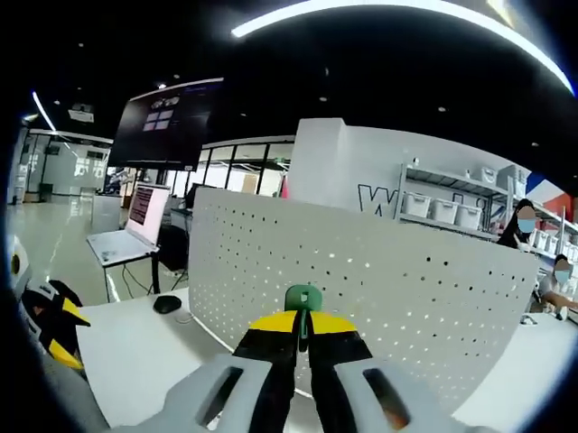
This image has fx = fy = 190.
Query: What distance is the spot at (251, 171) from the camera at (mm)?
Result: ~4259 millimeters.
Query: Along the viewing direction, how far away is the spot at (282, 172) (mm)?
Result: ~3874 millimeters.
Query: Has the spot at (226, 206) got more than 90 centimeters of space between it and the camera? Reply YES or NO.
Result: NO.
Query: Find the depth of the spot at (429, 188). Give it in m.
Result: ~2.146 meters.
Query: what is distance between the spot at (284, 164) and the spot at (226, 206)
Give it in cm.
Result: ~366.5 centimeters.
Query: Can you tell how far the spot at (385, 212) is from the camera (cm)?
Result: ~243.7 centimeters.
